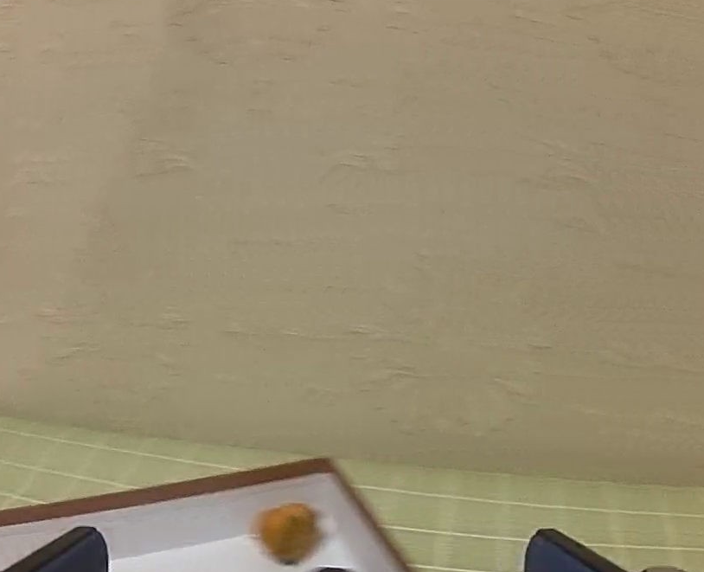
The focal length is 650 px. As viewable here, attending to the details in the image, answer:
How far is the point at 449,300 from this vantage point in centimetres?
43.7

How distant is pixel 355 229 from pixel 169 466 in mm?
212

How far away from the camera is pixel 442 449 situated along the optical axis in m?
0.46

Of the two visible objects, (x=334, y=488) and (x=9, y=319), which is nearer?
(x=334, y=488)

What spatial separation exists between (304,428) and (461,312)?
0.489 ft

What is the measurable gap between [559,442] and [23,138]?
1.561 ft

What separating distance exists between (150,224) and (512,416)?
0.30 metres

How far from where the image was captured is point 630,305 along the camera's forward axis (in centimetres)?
41.2

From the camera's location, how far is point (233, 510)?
35.7cm

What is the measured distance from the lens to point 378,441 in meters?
0.47

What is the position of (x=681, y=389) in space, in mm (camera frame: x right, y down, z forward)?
(239, 67, 418)

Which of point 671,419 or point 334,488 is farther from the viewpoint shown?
point 671,419

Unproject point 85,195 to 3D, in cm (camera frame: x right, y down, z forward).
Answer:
(-20.3, -7.5, 46.5)

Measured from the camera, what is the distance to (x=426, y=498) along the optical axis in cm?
40.8

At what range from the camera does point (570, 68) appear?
38.3cm

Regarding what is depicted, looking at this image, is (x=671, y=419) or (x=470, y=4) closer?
(x=470, y=4)

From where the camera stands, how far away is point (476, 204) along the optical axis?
1.368 feet

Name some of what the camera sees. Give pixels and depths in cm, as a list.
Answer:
- green mat [508,512]: 39.0 cm
- white tray [197,571]: 33.2 cm
